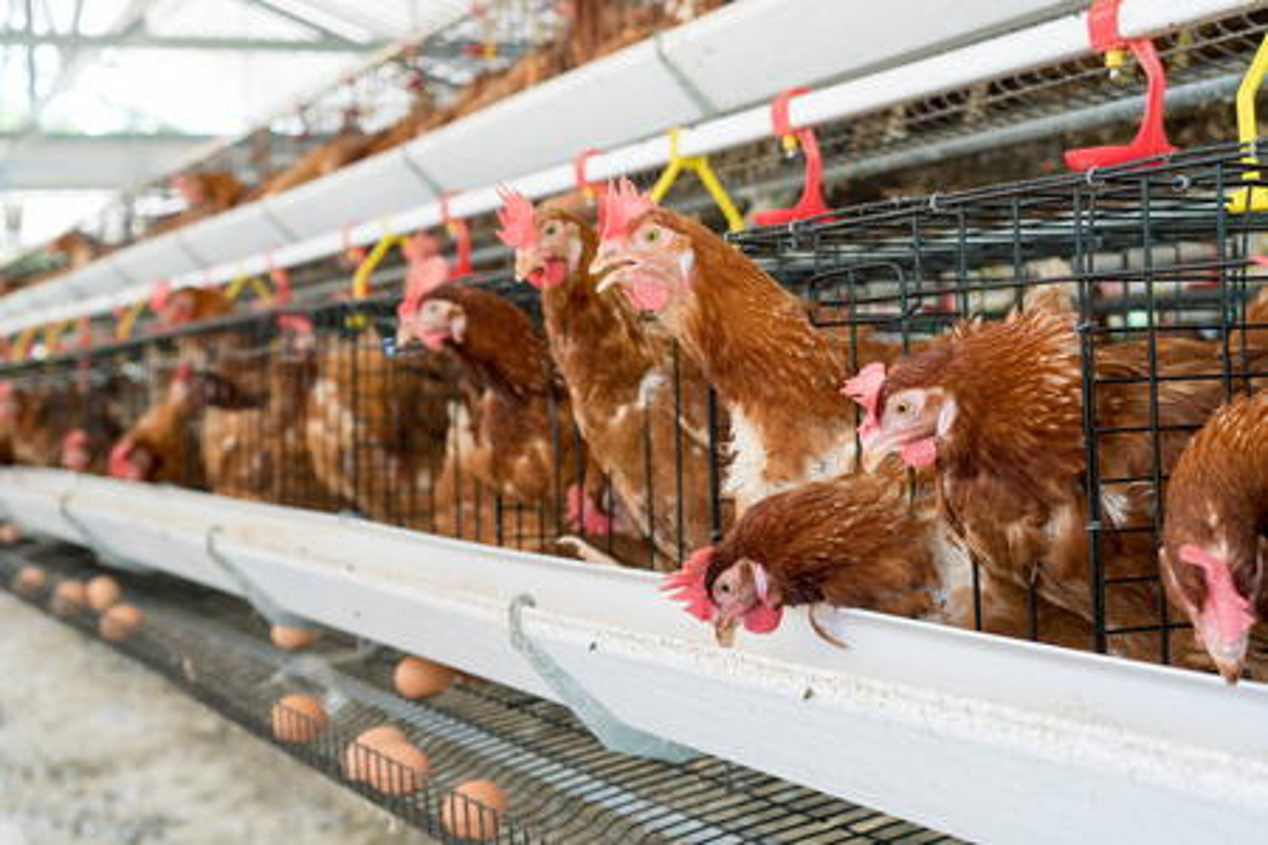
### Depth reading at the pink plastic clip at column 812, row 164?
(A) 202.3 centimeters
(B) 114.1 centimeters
(B)

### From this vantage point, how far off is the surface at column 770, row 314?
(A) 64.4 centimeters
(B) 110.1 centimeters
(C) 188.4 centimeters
(B)

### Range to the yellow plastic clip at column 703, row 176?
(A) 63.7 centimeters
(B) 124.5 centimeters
(B)

